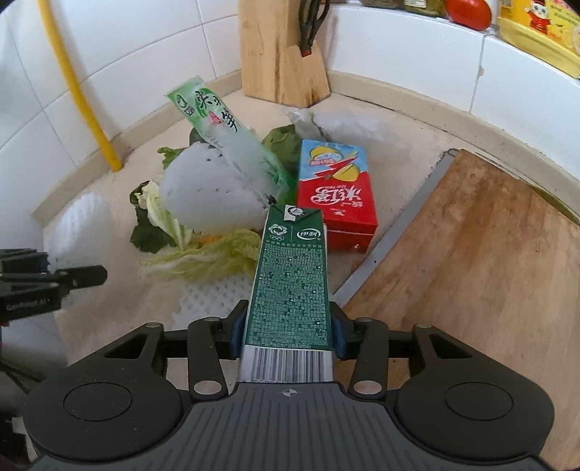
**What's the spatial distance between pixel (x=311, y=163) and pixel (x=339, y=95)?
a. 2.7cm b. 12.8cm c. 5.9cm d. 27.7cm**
d

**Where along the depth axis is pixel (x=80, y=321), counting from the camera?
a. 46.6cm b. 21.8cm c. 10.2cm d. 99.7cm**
b

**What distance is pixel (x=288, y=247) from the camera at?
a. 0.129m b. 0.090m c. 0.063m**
a

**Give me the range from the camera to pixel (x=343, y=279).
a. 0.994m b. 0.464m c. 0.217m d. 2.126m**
c

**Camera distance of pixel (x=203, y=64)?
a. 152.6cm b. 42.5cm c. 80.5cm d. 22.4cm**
b

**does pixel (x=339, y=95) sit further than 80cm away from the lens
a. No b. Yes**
a

